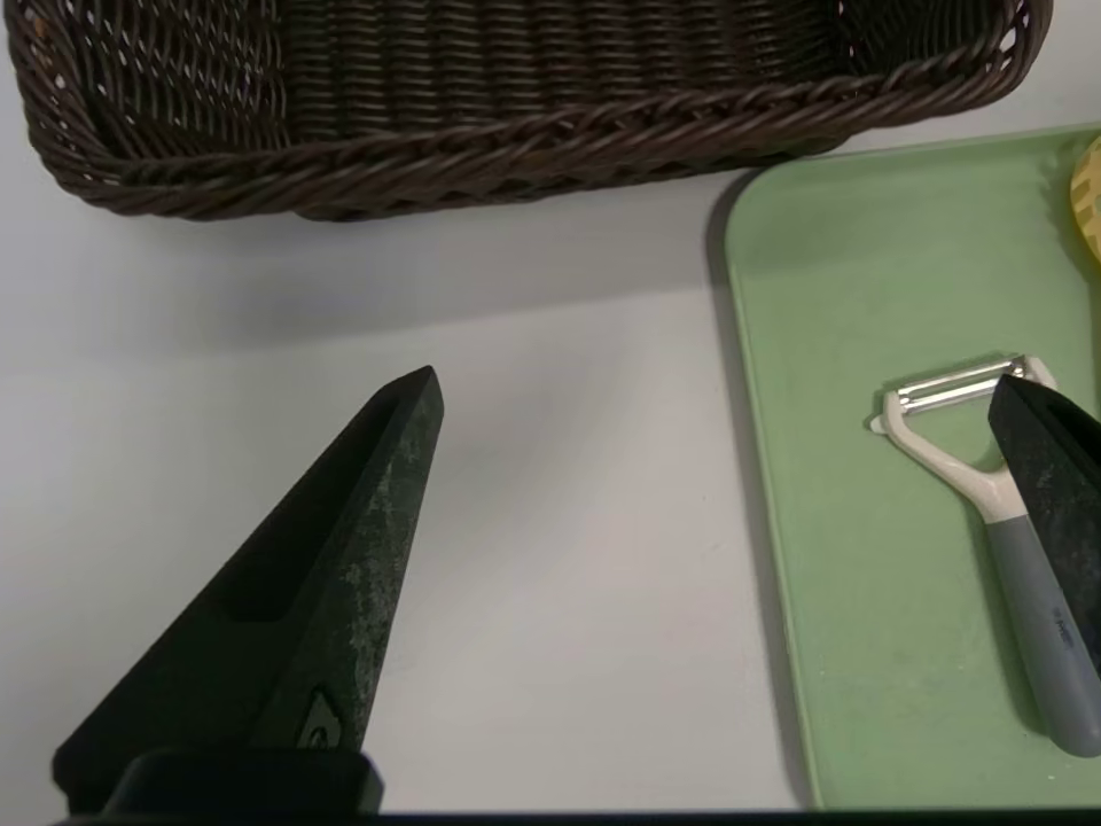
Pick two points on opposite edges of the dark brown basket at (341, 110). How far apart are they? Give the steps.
Physical size ≈ 26.8 cm
Opposite edges: (25, 110), (960, 110)
Size in pixels = 960 - 25 = 935 px
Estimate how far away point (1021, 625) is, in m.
0.262
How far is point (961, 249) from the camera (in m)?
0.300
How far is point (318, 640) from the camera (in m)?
0.075
